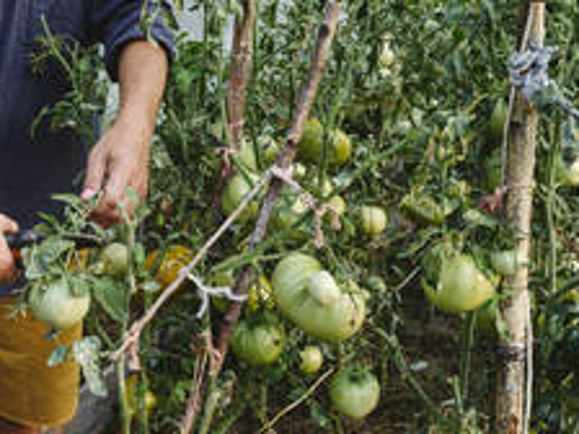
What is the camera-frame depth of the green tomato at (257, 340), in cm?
140.6
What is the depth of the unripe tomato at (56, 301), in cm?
111.4
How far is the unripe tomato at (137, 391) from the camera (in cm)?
140.0
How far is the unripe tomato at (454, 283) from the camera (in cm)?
125.1
